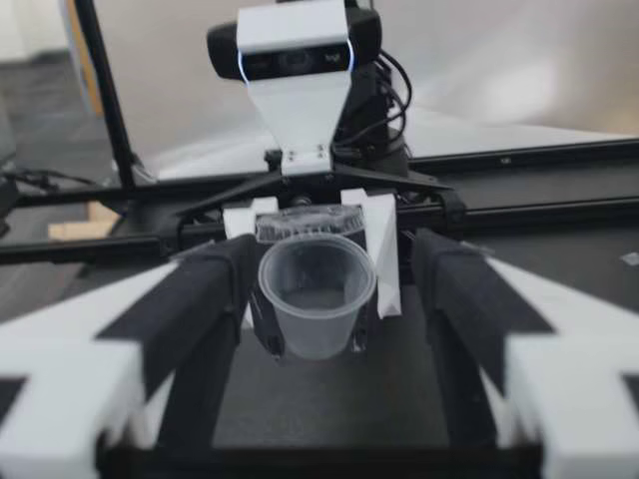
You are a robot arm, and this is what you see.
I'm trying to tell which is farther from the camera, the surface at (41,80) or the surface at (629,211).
The surface at (41,80) is more distant.
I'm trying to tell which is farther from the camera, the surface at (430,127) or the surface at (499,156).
The surface at (430,127) is more distant.
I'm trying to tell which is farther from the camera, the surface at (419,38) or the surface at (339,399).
The surface at (419,38) is more distant.
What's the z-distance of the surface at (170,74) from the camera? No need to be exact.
It's 87 cm away.
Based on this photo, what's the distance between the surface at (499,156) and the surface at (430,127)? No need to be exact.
The distance is about 17 cm.
